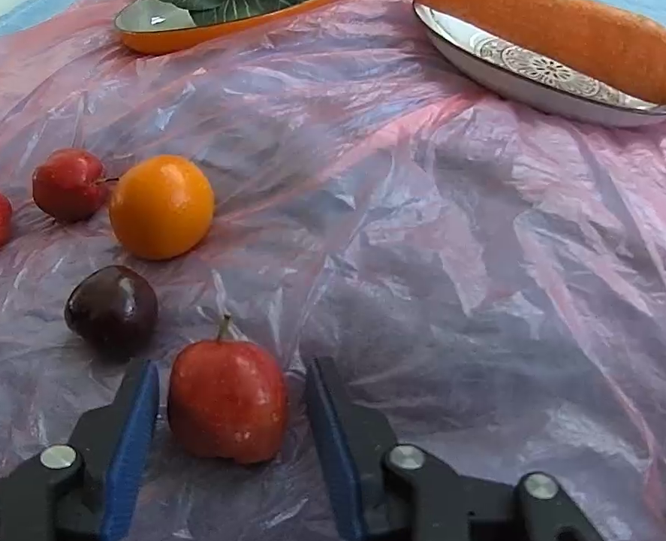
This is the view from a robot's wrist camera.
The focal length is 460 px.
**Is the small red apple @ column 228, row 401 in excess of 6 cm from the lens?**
Yes.

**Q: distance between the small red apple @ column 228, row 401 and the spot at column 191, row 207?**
I get 7.6 cm.

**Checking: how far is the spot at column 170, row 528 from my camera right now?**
The spot at column 170, row 528 sits about 9.9 cm away.

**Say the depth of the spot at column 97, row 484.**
It's about 6.7 cm away.

